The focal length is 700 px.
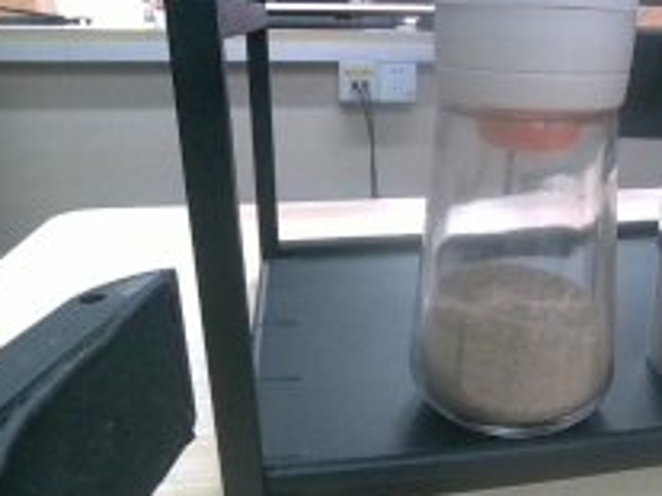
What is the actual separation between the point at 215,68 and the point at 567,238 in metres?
0.127

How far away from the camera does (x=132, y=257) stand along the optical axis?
54.0cm

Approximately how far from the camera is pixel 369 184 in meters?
1.814

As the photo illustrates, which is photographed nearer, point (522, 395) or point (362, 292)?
point (522, 395)

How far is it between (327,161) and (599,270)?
157.0 cm

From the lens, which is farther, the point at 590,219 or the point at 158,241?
the point at 158,241

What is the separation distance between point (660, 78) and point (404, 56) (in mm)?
762

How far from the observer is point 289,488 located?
23.9 cm

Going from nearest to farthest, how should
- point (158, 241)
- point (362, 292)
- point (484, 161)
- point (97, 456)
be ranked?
point (97, 456), point (484, 161), point (362, 292), point (158, 241)

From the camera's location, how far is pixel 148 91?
5.637 feet

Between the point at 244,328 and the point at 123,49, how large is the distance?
63.48 inches

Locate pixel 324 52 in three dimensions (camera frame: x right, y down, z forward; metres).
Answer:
(-0.010, -0.471, 1.705)

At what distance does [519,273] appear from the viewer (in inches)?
9.13

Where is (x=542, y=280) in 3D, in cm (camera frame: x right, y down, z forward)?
(7.3, 1.1, 23.2)

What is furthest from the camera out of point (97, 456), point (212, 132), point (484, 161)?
point (484, 161)

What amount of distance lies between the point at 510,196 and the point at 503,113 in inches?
1.09

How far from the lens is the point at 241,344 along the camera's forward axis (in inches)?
8.15

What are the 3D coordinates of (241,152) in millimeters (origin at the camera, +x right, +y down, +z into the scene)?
(-211, -235, 1769)

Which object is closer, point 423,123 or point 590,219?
point 590,219

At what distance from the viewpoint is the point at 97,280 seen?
49.2cm

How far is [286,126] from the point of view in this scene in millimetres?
1759

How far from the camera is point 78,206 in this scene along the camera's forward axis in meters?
1.786

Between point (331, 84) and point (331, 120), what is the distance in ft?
0.282
